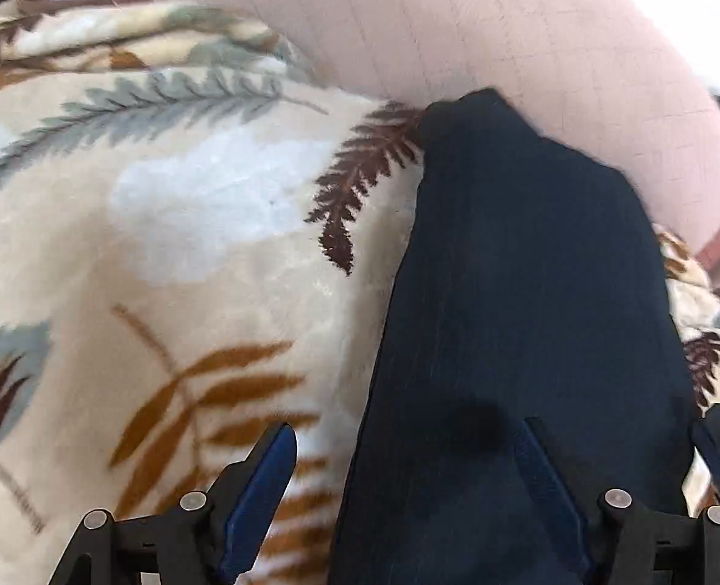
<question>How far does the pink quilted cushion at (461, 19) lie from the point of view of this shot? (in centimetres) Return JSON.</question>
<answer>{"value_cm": 19.4}</answer>
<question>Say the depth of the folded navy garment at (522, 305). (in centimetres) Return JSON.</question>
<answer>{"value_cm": 14.7}</answer>
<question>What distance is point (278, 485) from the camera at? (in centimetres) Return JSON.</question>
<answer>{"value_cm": 9.5}</answer>
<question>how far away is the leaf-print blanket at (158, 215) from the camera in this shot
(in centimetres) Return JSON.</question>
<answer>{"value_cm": 15.3}</answer>
